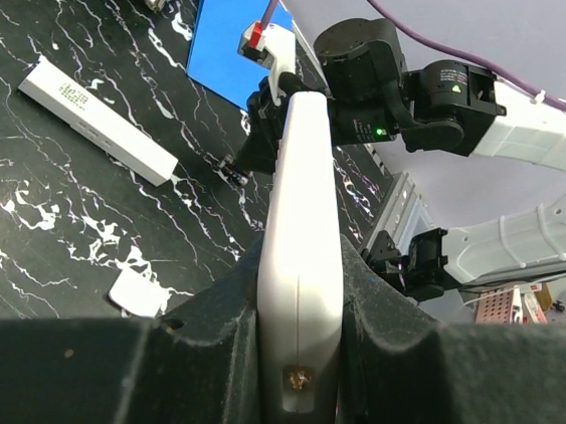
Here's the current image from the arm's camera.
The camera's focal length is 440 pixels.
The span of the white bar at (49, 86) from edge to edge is 34 millimetres.
